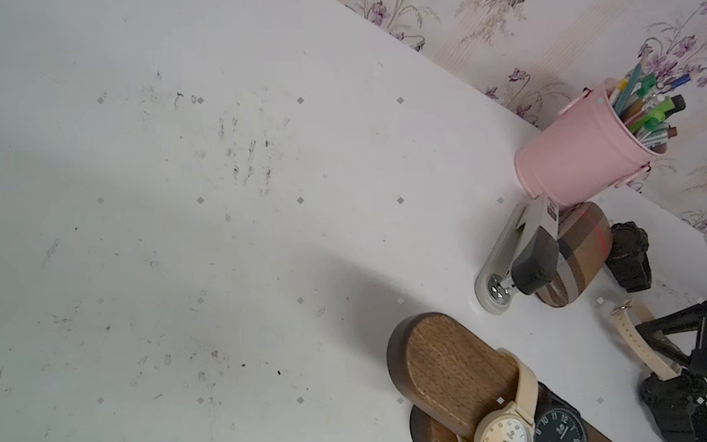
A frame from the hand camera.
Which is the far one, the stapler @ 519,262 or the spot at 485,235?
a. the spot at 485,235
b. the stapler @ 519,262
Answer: a
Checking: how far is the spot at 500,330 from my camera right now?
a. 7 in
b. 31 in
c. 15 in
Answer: c
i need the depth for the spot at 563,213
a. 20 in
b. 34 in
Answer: a
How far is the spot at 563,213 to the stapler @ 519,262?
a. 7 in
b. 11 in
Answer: a
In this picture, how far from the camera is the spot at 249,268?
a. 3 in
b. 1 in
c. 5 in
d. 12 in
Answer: d
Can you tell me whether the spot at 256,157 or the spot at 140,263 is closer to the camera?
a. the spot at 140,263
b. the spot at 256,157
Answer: a
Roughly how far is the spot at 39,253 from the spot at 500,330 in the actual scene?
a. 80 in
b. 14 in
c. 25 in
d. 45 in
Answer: b
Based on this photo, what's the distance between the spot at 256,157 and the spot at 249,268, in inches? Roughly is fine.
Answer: 4 in
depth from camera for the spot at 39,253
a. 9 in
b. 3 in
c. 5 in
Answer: a
